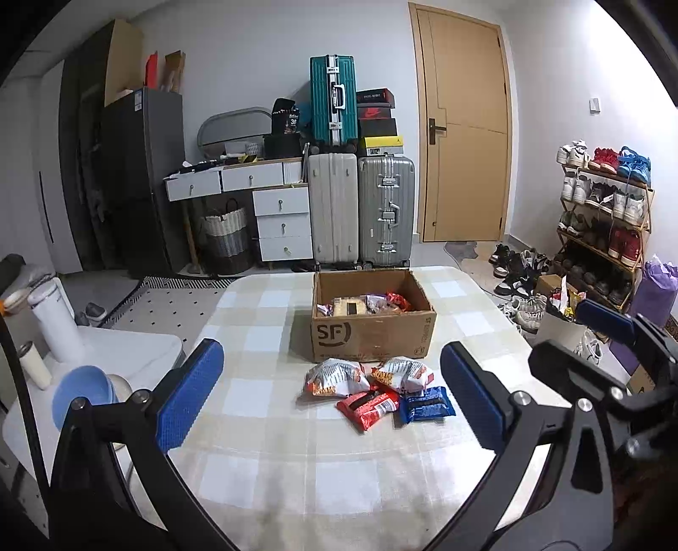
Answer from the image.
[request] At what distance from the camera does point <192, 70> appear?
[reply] about 1.69 m
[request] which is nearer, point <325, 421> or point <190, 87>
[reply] point <325, 421>
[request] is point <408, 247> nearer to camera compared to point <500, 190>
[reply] yes
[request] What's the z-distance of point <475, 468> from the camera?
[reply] about 0.23 m
